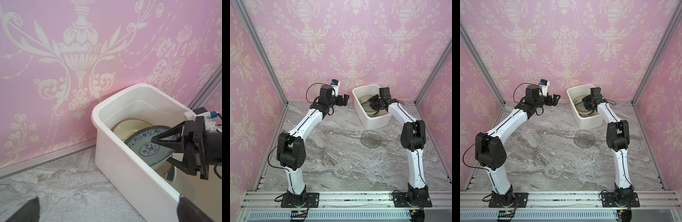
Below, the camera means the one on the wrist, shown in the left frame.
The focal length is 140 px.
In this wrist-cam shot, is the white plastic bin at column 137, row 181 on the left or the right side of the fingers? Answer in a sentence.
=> To grasp the white plastic bin at column 137, row 181, the jaws have to slide right.
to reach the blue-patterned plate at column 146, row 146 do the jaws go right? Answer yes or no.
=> Yes
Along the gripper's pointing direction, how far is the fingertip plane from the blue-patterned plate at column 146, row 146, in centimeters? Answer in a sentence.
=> Moving straight along its axis, the tool tip reaches the level of the blue-patterned plate at column 146, row 146 after 21.0 cm.
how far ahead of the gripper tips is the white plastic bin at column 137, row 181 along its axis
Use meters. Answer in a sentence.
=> The approach-axis offset between the TCP and the white plastic bin at column 137, row 181 is 0.141 m.
